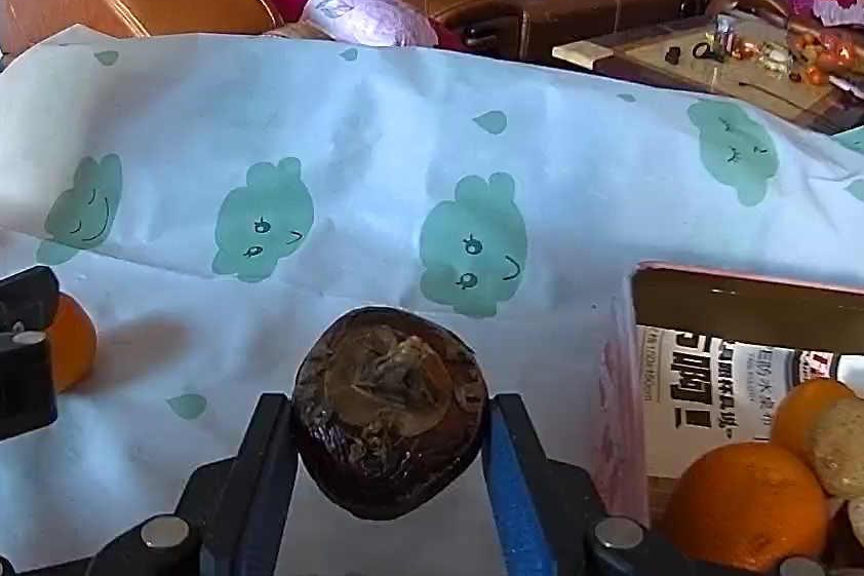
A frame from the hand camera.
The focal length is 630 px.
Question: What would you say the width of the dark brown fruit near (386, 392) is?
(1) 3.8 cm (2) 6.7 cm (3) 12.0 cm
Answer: 1

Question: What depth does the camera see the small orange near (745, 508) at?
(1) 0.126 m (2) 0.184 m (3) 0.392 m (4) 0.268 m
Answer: 1

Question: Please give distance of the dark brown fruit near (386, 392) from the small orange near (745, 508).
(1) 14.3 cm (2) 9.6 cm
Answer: 2

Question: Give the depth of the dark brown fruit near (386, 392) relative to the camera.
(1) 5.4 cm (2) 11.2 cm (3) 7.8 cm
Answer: 2

